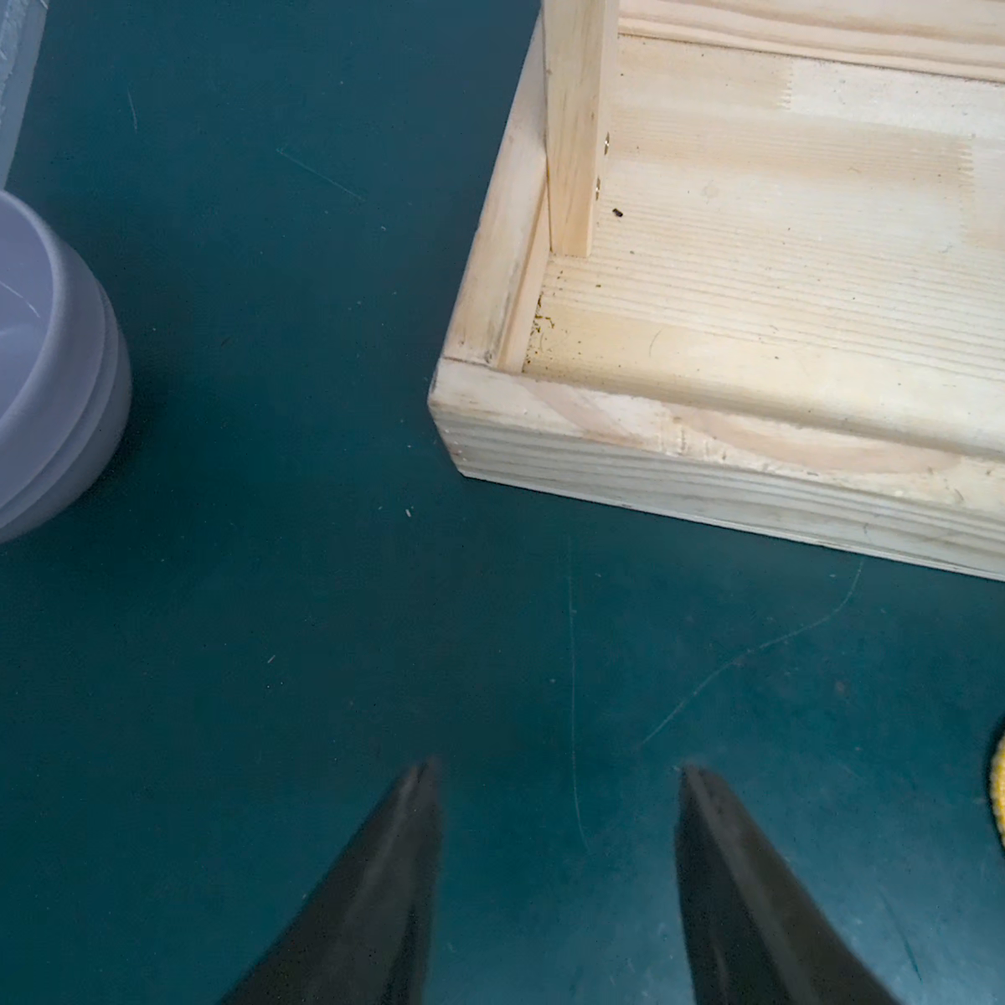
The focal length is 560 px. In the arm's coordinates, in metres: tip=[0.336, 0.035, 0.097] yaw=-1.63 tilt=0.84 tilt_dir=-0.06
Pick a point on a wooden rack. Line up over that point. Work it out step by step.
Wooden rack: at (968, 322)
Going straight down, the gripper lands at: (562, 764)
Offset right in the picture ≈ 0.161 m
Offset up in the picture ≈ 0.147 m
Picture right, in the arm's axes = (cos(yaw), sin(yaw)) = (cos(-1.63), sin(-1.63)) = (-0.059, -0.998)
Picture up, in the arm's axes = (-sin(yaw), cos(yaw)) = (0.998, -0.059)
Move = offset right · picture right + offset up · picture up = 0.161 · (-0.059, -0.998) + 0.147 · (0.998, -0.059) = (0.137, -0.169) m
Target = tip + move = (0.336, 0.035) + (0.137, -0.169) = (0.473, -0.134) m
Distance to move = √(0.137² + (-0.169)²) = 0.218 m
Lined up to begin with (within 0.02 m)? 0.218 ≥ 0.02, so no
